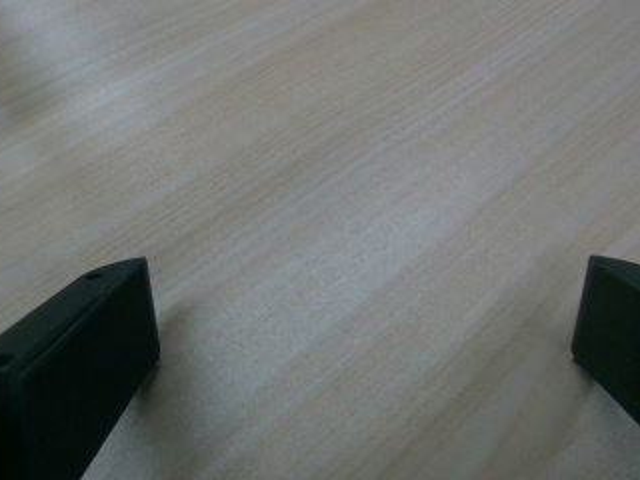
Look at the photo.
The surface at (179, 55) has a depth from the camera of 14.5cm.
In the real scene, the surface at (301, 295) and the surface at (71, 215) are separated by 6.6cm, point to point.
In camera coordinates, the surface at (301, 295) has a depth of 10.6cm.
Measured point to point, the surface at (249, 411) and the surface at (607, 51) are 16.0cm apart.
